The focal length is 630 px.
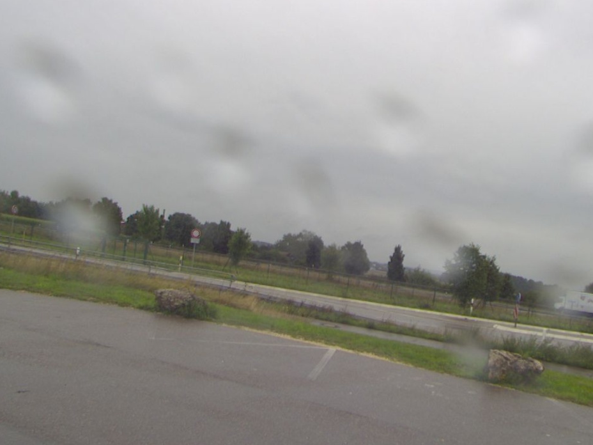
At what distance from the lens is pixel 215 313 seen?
42.7 ft

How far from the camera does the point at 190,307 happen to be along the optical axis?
1264cm

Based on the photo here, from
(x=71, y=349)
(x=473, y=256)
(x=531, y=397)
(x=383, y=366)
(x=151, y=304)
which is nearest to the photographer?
(x=71, y=349)

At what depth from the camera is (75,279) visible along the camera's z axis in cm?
1627

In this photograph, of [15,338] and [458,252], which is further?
[458,252]

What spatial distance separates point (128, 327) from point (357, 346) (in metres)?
4.04

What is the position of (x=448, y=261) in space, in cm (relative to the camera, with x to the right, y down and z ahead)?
(1101, 275, 4482)

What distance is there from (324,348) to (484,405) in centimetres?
358

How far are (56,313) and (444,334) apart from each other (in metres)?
16.9

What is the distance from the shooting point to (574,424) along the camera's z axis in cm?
715

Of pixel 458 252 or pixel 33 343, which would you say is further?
pixel 458 252

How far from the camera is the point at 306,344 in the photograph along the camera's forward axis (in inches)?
426

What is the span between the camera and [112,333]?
9.67m

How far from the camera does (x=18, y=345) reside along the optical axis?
8036 millimetres

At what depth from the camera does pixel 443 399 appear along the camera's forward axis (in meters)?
7.80

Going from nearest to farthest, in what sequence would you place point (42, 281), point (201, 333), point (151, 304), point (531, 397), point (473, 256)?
point (531, 397)
point (201, 333)
point (151, 304)
point (42, 281)
point (473, 256)

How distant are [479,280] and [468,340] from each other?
21.8 metres

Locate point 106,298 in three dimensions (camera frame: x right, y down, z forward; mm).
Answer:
(-4109, 1596, 13876)

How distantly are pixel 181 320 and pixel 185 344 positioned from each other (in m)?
2.71

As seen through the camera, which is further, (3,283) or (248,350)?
(3,283)

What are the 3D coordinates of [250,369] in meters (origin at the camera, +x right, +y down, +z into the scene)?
(-0.59, 1.82, 8.01)

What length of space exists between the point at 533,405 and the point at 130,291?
10.4m

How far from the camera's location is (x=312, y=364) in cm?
907
